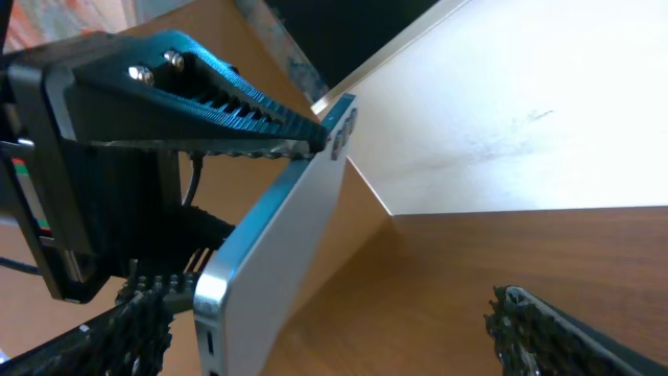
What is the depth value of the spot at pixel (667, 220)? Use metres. 0.422 m.
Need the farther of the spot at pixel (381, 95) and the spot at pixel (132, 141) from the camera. The spot at pixel (381, 95).
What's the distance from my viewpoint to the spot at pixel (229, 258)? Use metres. 0.080 m.
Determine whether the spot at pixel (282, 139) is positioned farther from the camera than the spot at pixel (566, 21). No.
